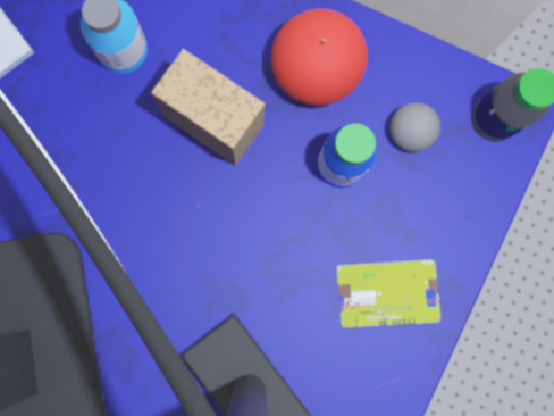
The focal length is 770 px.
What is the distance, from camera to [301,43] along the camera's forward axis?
63.6 centimetres

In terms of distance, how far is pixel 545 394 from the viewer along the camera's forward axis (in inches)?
63.10

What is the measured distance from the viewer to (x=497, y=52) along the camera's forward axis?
167.3 cm

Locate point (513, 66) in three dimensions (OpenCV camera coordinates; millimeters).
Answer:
(499, -301, 1670)

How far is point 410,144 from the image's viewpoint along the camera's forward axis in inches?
26.51

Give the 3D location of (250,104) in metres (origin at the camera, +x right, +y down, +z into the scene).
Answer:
(-0.022, -0.083, 0.615)

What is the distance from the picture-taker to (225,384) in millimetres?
664

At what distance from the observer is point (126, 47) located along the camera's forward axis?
2.109 ft

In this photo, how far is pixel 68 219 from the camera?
1.420ft

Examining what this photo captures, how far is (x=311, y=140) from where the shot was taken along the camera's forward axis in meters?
0.70

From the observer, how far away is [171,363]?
15.14 inches
